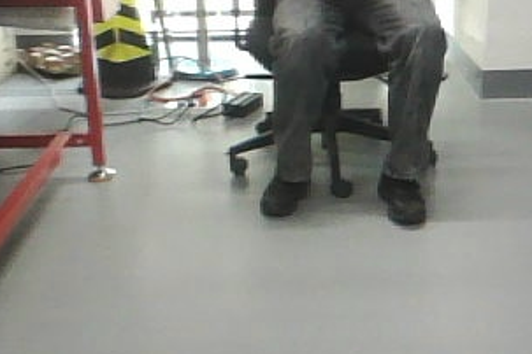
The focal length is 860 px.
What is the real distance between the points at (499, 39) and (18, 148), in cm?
180.2
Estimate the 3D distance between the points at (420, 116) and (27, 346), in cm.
114.8
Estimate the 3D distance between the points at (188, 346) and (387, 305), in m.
0.451
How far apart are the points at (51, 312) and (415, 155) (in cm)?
100.9
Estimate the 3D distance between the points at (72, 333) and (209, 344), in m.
0.302
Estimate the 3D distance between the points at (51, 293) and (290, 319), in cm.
56.4
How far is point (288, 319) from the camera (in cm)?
192.3
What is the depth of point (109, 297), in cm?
196.6
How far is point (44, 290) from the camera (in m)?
2.017
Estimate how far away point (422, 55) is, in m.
2.272
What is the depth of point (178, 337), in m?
1.838
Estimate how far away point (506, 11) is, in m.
3.260
